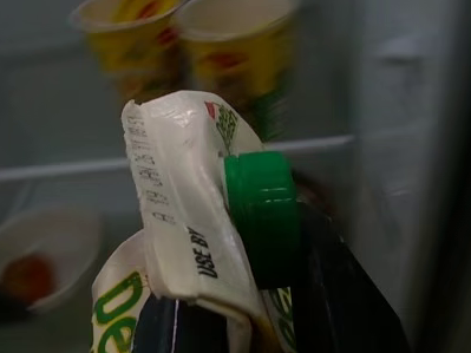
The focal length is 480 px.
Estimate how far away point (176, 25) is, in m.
0.328
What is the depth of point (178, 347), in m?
0.062
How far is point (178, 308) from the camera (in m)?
0.066
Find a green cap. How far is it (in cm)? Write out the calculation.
Location: (260, 214)
Endpoints: (256, 153), (274, 288)
Span in pixels = sqrt((274 - 256)**2 + (288 - 153)**2) = 136 px
Physical span ~ 2.6 cm
Distance from the camera = focal length * physical span / span in pixels = 480 * 2.6 / 136 = 9.2 cm
